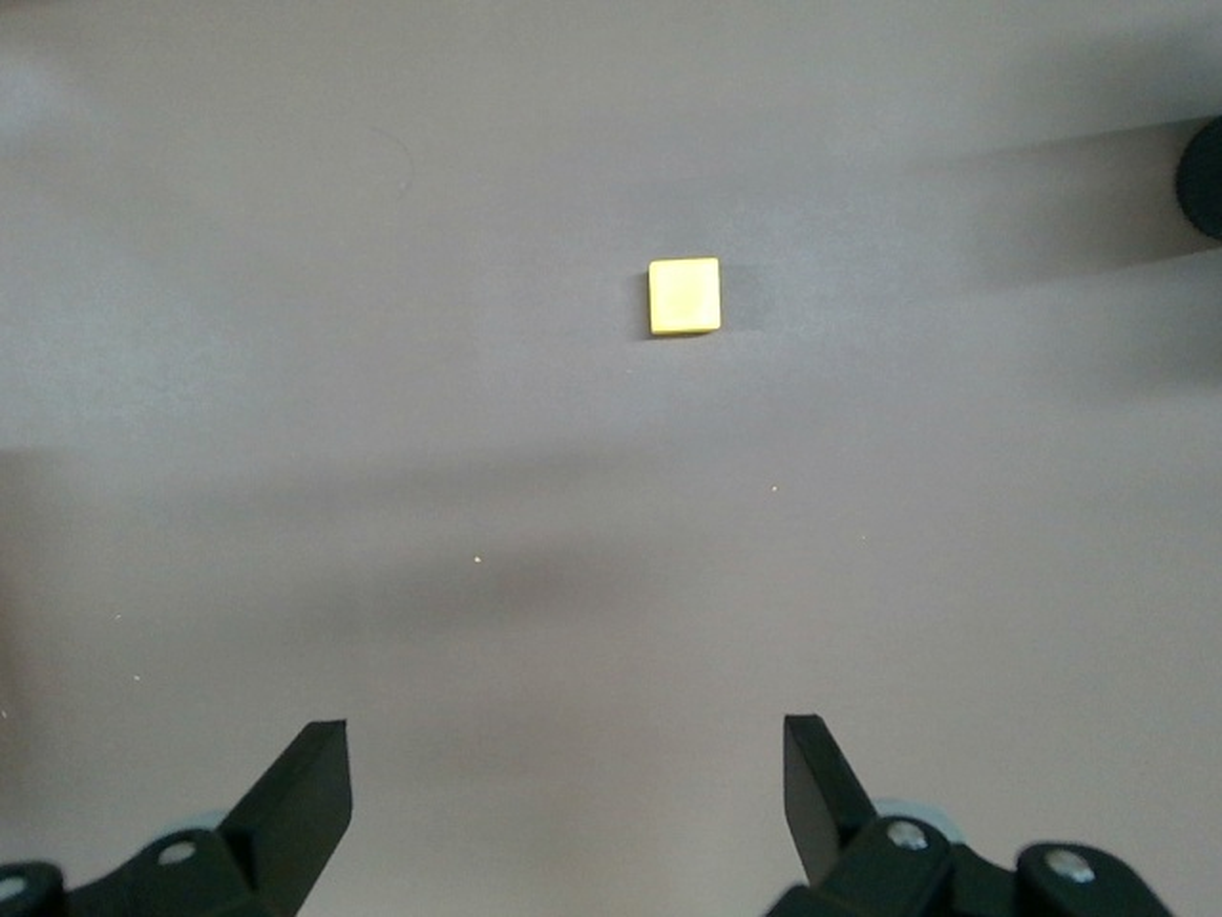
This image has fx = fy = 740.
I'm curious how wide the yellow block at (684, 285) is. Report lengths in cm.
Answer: 5.0 cm
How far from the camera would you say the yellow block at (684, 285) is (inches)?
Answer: 21.0 in
